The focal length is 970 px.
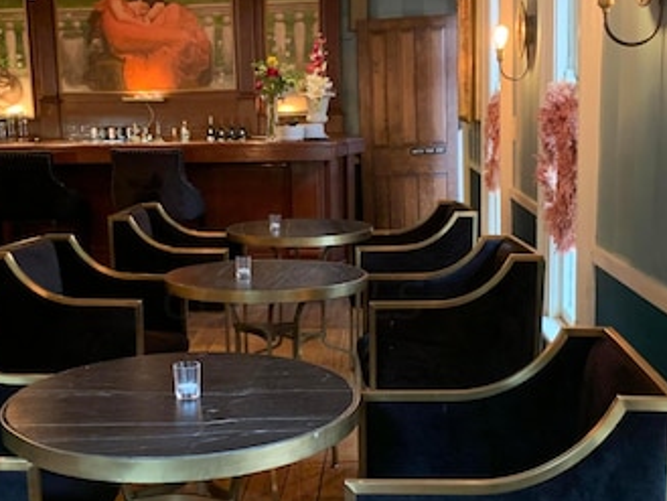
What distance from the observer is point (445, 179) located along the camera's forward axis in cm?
838

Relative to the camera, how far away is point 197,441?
5.67 feet

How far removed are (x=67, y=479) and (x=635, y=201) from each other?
1.58 meters

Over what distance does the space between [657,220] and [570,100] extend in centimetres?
121

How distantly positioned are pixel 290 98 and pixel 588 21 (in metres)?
4.46

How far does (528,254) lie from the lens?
10.1ft

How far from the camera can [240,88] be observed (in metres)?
8.52

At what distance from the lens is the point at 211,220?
6233mm

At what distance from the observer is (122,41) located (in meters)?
8.56

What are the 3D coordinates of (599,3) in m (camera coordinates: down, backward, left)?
(-0.65, -2.61, -0.70)

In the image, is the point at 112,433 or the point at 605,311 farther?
the point at 605,311

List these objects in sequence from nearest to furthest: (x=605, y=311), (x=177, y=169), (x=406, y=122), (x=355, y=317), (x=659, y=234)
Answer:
1. (x=659, y=234)
2. (x=605, y=311)
3. (x=355, y=317)
4. (x=177, y=169)
5. (x=406, y=122)

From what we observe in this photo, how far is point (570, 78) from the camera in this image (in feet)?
12.9

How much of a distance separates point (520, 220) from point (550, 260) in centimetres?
79

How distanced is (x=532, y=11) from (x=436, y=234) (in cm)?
109

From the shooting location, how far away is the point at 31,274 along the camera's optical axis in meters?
3.36

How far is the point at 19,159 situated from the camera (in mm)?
5779

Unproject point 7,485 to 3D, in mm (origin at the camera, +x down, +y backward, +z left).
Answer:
(449, -1806, 624)

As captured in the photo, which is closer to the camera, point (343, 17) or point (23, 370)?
point (23, 370)

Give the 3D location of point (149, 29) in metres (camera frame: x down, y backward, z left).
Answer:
(-1.93, -8.52, 1.62)

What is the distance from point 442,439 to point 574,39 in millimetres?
2197

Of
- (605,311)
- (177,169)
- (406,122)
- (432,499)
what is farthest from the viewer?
(406,122)

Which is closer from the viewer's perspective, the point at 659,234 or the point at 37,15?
the point at 659,234
